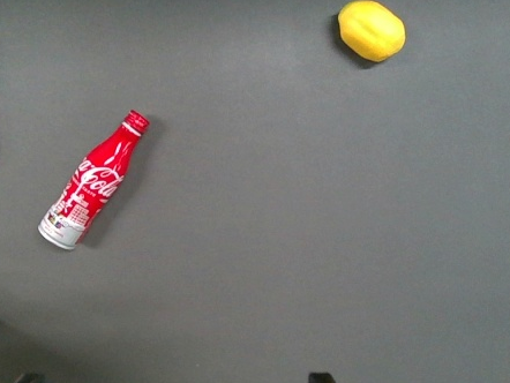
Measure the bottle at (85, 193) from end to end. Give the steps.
Real size ~ 18.9 cm
Edge pixels: (51, 242), (142, 115)
Size in the image = sqrt((142 - 51)**2 + (242 - 115)**2) = 156 px
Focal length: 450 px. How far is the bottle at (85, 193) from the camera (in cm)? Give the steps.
Depth = focal length * real size / size in the image = 450 * 18.9 / 156 = 54.5 cm
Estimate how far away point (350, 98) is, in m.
0.56
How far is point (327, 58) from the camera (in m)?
0.56
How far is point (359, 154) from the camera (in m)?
0.57
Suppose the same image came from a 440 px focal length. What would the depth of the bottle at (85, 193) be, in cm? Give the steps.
Depth = focal length * real size / size in the image = 440 * 18.9 / 156 = 53.3 cm
